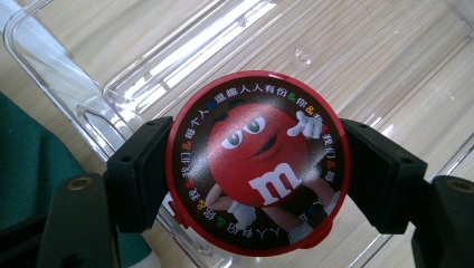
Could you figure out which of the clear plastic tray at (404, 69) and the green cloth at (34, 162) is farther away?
the clear plastic tray

